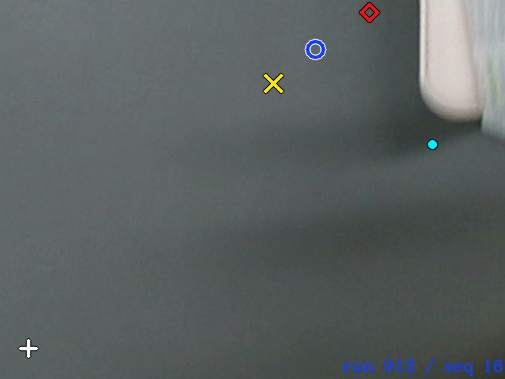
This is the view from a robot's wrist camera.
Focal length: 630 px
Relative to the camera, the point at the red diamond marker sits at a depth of 48.7 cm.
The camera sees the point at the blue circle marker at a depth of 49.1 cm.
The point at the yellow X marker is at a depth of 49.5 cm.
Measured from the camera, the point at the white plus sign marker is 54.1 cm away.
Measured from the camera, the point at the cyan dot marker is 52.0 cm away.
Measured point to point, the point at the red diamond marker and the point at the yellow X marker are 8.8 cm apart.
